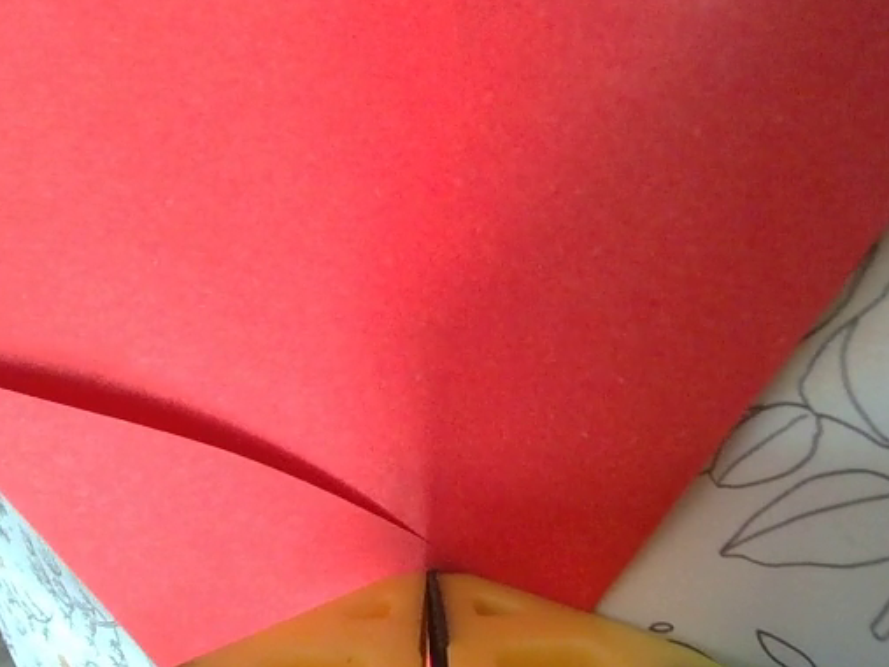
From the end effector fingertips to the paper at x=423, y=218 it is 54 mm.
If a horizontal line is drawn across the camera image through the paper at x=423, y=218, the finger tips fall below it.
